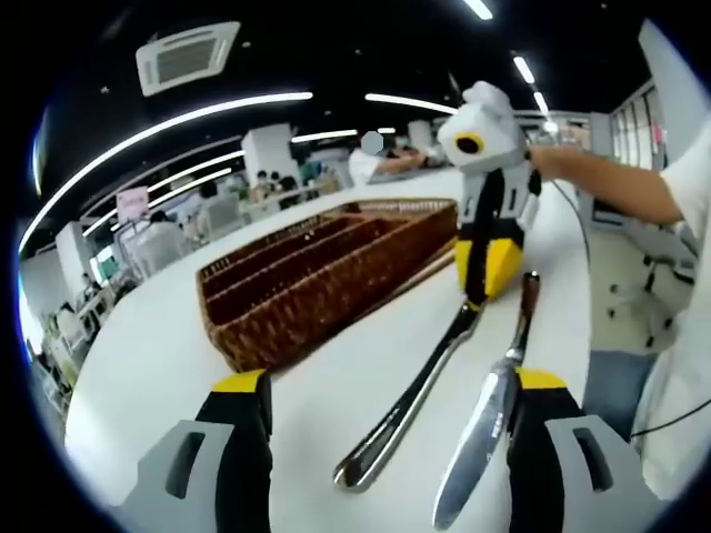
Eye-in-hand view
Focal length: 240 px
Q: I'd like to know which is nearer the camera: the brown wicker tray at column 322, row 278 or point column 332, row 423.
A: point column 332, row 423
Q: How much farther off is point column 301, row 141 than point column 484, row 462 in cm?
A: approx. 357.1 cm
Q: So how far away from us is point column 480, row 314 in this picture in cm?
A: approx. 17.6 cm
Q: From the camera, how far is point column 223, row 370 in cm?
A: approx. 16.5 cm
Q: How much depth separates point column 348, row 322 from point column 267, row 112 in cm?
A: approx. 294.7 cm
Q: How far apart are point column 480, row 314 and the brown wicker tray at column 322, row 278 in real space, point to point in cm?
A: approx. 13.0 cm
